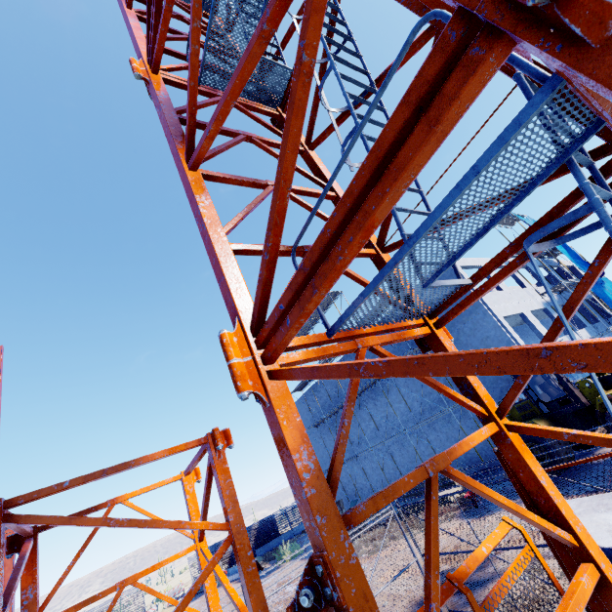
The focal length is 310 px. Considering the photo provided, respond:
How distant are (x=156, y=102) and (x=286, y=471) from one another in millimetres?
4895

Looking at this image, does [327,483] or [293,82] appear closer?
[293,82]

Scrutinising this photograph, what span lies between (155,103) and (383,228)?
3.62 metres

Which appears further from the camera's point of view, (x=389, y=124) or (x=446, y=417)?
(x=446, y=417)

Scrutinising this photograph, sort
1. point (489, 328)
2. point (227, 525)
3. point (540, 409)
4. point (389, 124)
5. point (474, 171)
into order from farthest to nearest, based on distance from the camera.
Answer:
point (489, 328), point (540, 409), point (227, 525), point (474, 171), point (389, 124)

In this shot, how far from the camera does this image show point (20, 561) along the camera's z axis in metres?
4.05

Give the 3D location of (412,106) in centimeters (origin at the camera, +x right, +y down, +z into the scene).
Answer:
(41, -77, 121)

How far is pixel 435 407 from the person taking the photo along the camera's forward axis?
21447 millimetres

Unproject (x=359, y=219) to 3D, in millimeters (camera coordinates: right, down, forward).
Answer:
(253, -409, 1477)

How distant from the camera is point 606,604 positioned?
2630 millimetres

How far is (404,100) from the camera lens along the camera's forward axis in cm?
124

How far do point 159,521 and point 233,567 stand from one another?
89.4 ft

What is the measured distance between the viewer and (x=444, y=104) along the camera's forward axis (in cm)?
111

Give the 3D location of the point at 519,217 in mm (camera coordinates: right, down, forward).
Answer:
(18724, -7769, 27522)

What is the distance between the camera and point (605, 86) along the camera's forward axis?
0.75 meters

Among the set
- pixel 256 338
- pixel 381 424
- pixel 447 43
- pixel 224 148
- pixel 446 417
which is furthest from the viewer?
pixel 381 424

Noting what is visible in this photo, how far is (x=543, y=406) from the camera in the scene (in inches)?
536

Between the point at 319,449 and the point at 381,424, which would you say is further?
the point at 319,449

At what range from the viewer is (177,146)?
3713 millimetres

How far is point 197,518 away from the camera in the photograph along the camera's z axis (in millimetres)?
5723

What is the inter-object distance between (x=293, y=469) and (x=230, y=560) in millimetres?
34926

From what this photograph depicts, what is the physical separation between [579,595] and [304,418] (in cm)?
3403

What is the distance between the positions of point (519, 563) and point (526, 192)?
4.06m
